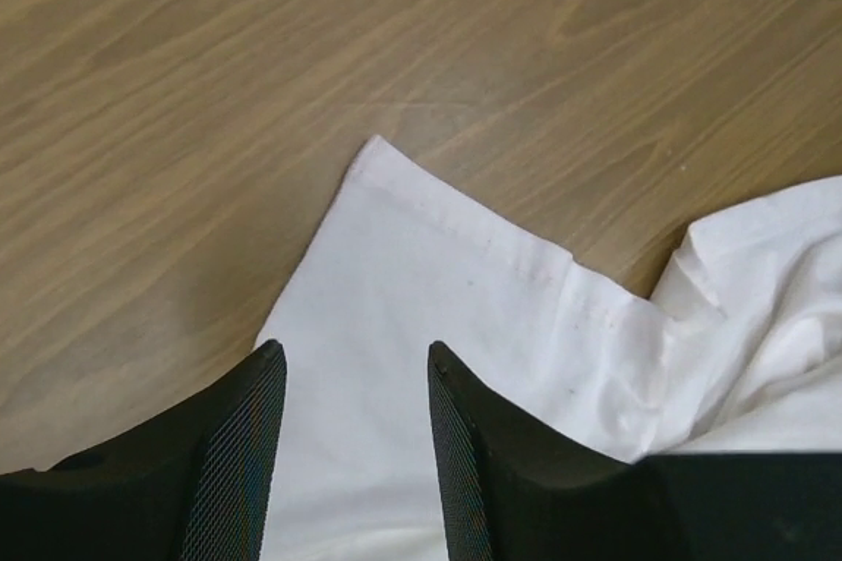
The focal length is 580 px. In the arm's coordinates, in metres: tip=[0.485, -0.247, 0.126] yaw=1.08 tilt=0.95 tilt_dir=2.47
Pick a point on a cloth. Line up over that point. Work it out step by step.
Cloth: at (727, 362)
Going straight down, the gripper lands at: (309, 338)
Offset right in the image ≈ 0.207 m
Offset up in the image ≈ -0.015 m
Image right, in the arm's axes = (cos(yaw), sin(yaw)) = (cos(1.08), sin(1.08)) = (0.471, 0.882)
Image up, in the arm's axes = (-sin(yaw), cos(yaw)) = (-0.882, 0.471)
Move = offset right × image right + offset up × image up = 0.207 × (0.471, 0.882) + (-0.015) × (-0.882, 0.471) = (0.111, 0.176) m
Target = tip + move = (0.485, -0.247) + (0.111, 0.176) = (0.596, -0.071) m
Distance to move = √(0.111² + 0.176²) = 0.208 m
Lined up already (within 0.02 m)? 0.208 ≥ 0.02, so no
